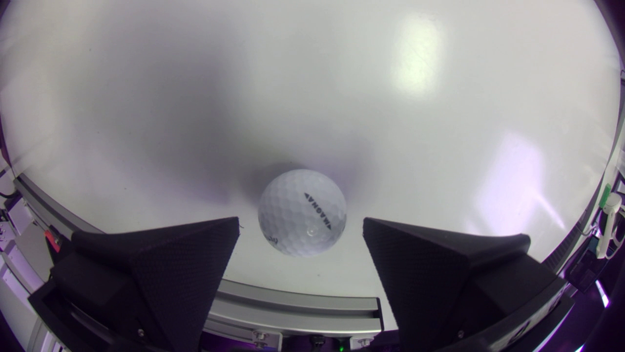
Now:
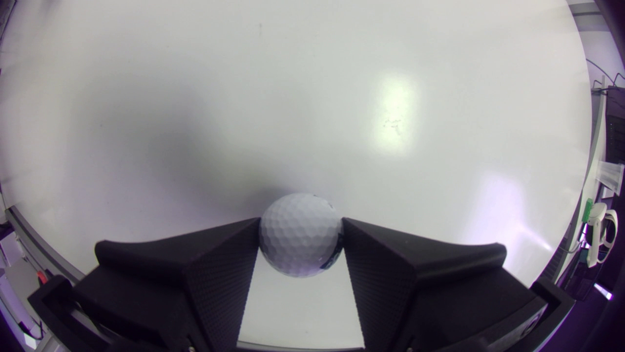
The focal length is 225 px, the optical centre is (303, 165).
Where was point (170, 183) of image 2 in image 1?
[158, 91]
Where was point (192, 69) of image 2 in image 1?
out of view
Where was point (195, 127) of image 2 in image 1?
[187, 21]
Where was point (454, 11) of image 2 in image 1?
out of view
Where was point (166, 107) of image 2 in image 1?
[156, 8]
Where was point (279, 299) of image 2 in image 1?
hidden
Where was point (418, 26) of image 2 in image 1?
out of view
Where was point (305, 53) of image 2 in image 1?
out of view
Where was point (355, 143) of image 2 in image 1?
[386, 31]
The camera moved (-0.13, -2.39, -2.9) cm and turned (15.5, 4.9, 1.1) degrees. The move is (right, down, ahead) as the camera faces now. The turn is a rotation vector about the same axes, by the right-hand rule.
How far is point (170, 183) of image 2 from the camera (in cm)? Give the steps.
Match in image 1: (158, 91)
Lens distortion: too large to triangulate
Depth by eye ~ 13.1 cm
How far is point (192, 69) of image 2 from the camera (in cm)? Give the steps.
Match in image 1: out of view, so can't triangulate
Depth by eye ~ 11.6 cm
